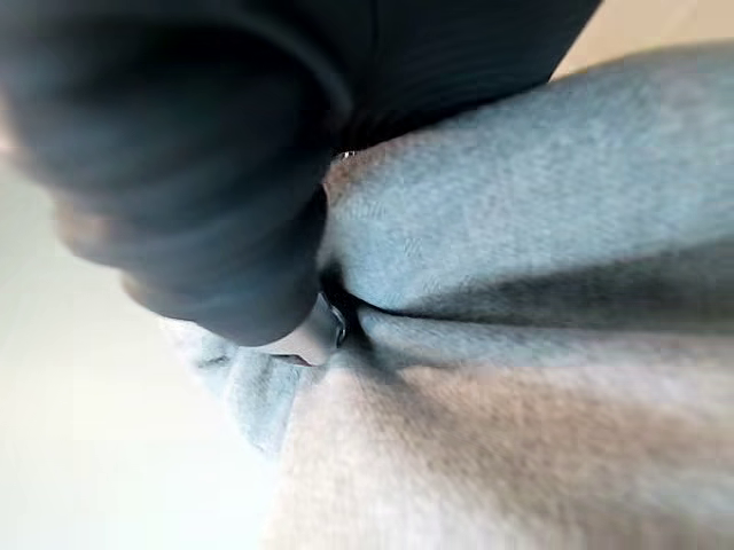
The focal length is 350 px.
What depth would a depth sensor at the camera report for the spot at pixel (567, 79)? Estimated at 0.066 metres.
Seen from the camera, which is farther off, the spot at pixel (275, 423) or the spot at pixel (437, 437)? The spot at pixel (275, 423), by depth.
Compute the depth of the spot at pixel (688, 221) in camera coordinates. About 0.064 metres from the camera.
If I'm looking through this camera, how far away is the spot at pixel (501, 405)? Roughly 0.069 metres.
